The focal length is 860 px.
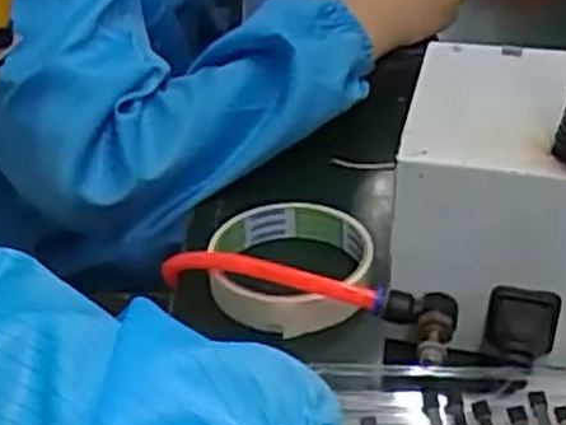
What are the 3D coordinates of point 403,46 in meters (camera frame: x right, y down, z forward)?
(0.085, -0.117, 0.606)

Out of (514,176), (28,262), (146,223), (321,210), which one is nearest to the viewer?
(28,262)

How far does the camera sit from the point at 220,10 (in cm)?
86.0

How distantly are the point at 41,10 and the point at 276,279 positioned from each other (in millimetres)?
210

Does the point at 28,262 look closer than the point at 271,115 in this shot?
Yes

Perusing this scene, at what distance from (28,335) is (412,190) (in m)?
0.172

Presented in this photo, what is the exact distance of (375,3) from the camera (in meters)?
0.588

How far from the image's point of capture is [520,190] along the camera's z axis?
34.7 centimetres

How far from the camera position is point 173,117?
519 millimetres

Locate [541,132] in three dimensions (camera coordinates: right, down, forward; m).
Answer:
(0.108, -0.033, 0.361)

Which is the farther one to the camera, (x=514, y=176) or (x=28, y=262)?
(x=514, y=176)

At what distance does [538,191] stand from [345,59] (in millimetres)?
210

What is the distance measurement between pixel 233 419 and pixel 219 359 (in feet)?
0.060

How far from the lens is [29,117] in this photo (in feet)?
1.616

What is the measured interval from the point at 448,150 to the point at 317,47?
18.0 centimetres

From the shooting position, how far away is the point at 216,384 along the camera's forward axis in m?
0.245

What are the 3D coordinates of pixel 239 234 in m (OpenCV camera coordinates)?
(-0.025, 0.013, 0.496)

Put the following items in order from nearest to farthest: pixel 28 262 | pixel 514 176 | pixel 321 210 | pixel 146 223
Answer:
pixel 28 262 → pixel 514 176 → pixel 321 210 → pixel 146 223

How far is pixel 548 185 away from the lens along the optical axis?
0.341 meters

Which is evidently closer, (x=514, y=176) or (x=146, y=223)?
(x=514, y=176)

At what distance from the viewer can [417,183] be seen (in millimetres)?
362

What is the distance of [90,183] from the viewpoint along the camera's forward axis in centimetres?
49.4

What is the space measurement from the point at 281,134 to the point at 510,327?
209 millimetres
